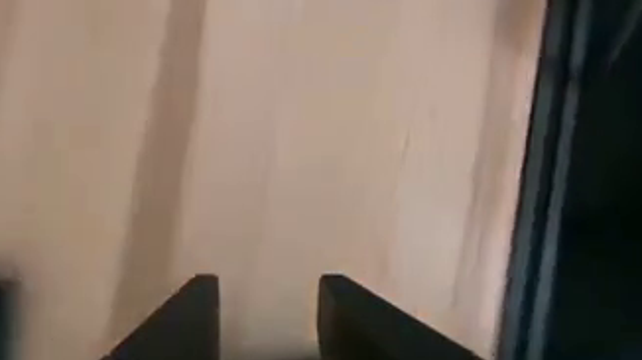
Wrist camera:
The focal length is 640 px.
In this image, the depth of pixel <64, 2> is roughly 0.181 m.
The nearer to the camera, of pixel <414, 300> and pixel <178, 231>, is pixel <178, 231>.
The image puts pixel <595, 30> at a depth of 0.269 m.
